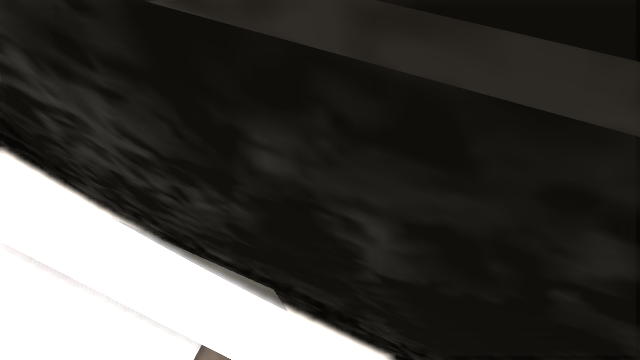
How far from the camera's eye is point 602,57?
7.1 centimetres

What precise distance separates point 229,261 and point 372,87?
0.920 ft

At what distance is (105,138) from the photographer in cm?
22.0

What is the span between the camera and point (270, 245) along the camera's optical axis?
0.846 ft

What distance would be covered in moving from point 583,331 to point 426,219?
80mm

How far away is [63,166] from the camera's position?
12.60 inches

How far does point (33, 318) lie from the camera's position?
0.990 meters

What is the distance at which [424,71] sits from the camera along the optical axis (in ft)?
0.294

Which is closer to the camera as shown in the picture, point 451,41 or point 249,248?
point 451,41

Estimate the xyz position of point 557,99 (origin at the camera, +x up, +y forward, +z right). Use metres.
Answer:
(0.015, 0.081, 0.043)

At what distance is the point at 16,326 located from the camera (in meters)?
0.954

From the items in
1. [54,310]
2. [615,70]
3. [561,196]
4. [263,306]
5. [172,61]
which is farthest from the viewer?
[54,310]

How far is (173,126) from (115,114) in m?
0.034

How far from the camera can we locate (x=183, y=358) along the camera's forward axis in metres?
1.781

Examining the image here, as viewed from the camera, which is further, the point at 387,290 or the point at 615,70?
the point at 387,290

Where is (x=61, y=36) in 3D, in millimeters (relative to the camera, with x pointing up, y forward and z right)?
(47, 146, -84)

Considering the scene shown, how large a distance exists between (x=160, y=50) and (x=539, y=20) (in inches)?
3.86

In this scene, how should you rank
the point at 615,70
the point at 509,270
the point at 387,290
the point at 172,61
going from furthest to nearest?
the point at 387,290, the point at 509,270, the point at 172,61, the point at 615,70

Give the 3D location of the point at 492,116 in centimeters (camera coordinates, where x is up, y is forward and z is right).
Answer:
(1.3, 9.2, 3.5)

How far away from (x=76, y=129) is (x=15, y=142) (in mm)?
132

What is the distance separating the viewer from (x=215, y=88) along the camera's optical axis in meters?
0.132

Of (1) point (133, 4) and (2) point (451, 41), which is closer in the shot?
(2) point (451, 41)

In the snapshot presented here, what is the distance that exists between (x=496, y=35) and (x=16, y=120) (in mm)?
282
